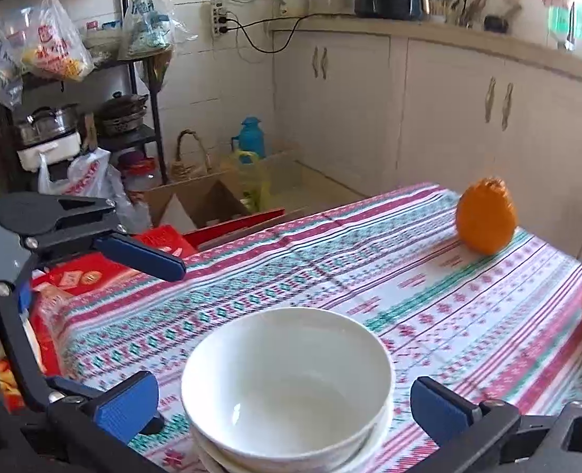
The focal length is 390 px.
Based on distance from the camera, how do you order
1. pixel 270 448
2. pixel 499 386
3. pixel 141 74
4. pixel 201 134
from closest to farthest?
pixel 270 448, pixel 499 386, pixel 141 74, pixel 201 134

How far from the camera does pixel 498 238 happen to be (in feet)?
1.35

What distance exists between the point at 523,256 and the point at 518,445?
1.446ft

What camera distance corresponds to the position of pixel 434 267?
0.41 m

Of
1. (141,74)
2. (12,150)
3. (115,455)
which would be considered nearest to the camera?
(115,455)

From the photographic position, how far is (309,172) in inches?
72.20

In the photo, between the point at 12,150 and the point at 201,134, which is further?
the point at 201,134

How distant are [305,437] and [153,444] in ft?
0.37

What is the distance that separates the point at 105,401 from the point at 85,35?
1.50 m

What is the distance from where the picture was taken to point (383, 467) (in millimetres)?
219

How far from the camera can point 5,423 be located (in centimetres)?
6.4

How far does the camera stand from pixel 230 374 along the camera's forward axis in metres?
0.21

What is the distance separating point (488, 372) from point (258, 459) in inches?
9.16

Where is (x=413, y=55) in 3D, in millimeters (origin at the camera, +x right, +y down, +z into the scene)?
(397, -606, 1158)

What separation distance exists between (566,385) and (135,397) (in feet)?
1.12

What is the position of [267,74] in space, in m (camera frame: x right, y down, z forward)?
(-0.109, -0.793, 1.811)

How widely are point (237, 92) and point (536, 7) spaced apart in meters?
1.37

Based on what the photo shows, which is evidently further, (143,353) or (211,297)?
(211,297)

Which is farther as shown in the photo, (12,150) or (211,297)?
(12,150)

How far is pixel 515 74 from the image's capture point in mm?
890

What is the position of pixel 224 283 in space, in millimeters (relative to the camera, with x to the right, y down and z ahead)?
(-66, 46, 388)

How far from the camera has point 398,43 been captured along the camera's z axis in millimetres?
1193

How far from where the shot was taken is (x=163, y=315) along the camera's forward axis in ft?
1.13
